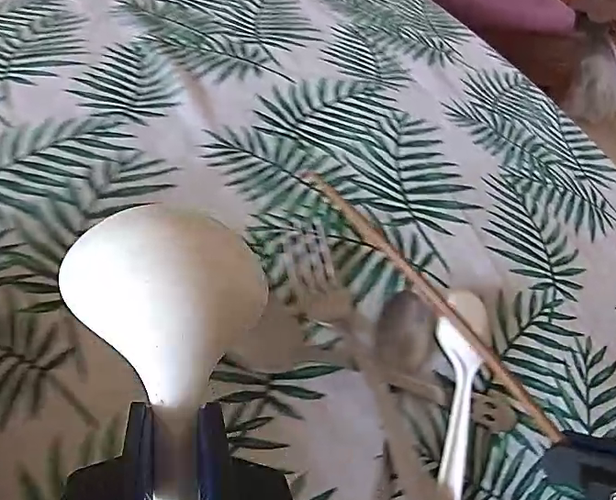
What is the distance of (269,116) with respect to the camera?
377 mm

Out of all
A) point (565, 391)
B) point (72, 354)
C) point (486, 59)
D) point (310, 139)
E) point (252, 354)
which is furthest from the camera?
point (486, 59)

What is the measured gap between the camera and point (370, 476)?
229 mm

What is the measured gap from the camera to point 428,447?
9.62 inches

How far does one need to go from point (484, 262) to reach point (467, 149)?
0.368ft

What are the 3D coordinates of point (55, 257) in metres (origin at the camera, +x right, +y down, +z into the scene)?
(-0.125, 0.003, 0.261)

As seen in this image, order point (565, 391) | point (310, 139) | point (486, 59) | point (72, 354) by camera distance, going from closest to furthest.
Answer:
point (72, 354)
point (565, 391)
point (310, 139)
point (486, 59)

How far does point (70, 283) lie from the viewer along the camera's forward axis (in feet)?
0.438

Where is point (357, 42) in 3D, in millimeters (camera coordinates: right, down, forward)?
(50, -183, 481)

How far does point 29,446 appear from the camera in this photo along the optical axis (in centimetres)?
19.7

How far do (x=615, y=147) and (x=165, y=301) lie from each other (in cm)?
182.7

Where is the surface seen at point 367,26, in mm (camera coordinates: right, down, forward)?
(65, -214, 515)

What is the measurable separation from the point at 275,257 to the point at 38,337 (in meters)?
0.127

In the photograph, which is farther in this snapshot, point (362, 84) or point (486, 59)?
point (486, 59)

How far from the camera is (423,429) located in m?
0.250

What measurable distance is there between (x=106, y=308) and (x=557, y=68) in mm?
1301

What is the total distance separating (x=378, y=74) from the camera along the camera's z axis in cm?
45.0

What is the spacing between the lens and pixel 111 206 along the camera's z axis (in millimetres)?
288

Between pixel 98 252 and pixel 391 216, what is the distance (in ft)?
0.756

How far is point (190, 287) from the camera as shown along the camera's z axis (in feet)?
0.413

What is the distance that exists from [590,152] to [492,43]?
62.4cm

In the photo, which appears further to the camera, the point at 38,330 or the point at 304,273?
the point at 304,273

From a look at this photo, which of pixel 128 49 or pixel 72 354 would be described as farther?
pixel 128 49
